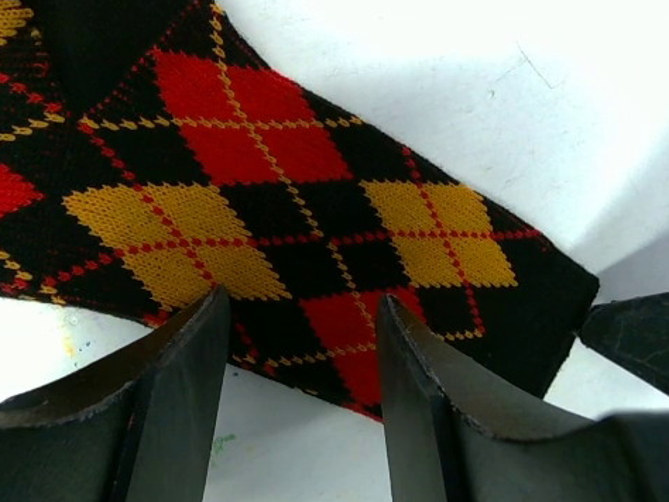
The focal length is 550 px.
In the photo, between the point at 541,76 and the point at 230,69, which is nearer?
the point at 230,69

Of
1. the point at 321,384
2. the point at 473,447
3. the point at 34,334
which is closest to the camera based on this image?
the point at 473,447

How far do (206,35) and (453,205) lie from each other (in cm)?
8.5

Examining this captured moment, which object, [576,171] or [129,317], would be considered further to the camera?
[576,171]

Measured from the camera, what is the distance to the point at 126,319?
0.479 feet

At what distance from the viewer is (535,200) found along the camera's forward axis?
0.190 m

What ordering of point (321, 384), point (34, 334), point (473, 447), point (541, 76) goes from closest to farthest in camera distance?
point (473, 447) → point (34, 334) → point (321, 384) → point (541, 76)

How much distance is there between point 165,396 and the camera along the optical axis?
3.64 inches

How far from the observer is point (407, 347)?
0.104 m

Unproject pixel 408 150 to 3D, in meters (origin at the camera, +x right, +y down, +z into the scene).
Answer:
(0.022, -0.030, 0.162)

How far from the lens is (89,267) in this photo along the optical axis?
0.132m

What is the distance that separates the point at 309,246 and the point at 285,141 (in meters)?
0.029

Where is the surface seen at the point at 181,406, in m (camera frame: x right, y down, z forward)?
(-0.028, 0.029, 0.102)

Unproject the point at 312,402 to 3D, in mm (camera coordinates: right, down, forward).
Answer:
(-7, 46, 170)

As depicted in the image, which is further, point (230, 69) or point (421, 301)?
point (421, 301)

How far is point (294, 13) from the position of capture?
0.497 ft

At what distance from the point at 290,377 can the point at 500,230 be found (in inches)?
3.11

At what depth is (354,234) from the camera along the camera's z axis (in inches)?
6.19

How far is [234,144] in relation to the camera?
14.2cm

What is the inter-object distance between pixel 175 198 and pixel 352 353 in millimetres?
67

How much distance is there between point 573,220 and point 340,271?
0.307 ft

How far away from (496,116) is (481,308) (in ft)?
0.204

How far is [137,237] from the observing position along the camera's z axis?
136mm
